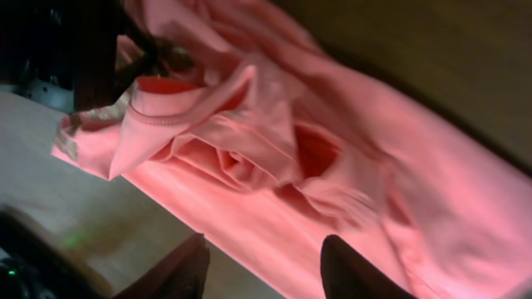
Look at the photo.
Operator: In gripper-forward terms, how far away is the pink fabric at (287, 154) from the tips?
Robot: About 85 mm
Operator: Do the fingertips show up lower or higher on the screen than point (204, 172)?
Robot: Lower
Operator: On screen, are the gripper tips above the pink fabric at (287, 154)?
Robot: No
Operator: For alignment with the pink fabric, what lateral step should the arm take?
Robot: Right by 15 mm
